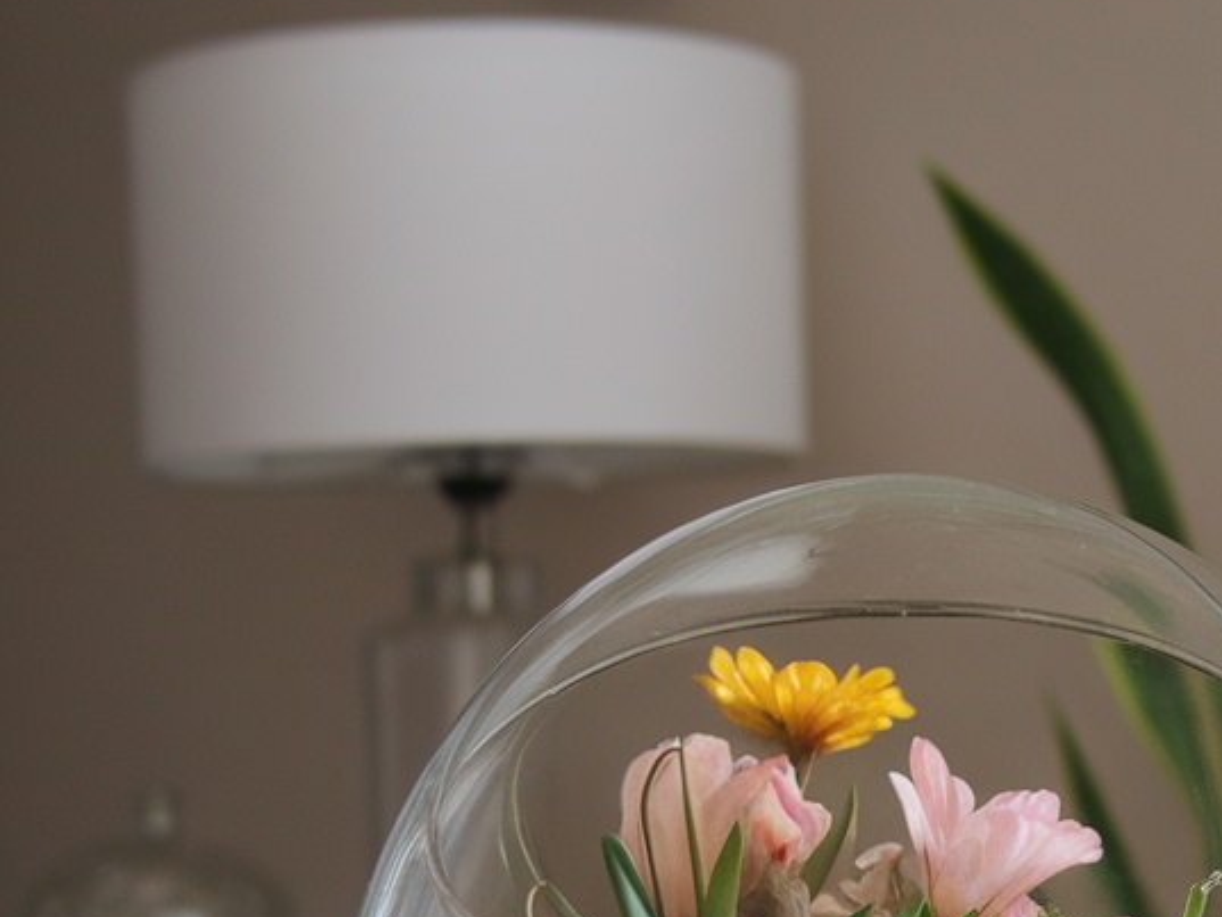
(1) Tell me if the surface at 638,890 is beyond 5 feet from the camera. (Y/N)
Solution: N
(2) how far away is the table lamp near 460,290 from the camera in this shot
Solution: 6.7 feet
(3) Length of the straight line joining the surface at 1136,46 and the table lamp near 460,290?
Solution: 1.2 feet
(4) Could you work out the distance between the surface at 638,890 and the surface at 952,51?
Solution: 4.4 feet
(5) How far away does the surface at 1136,46 sit from the point where this was shot?
Solution: 7.0 feet
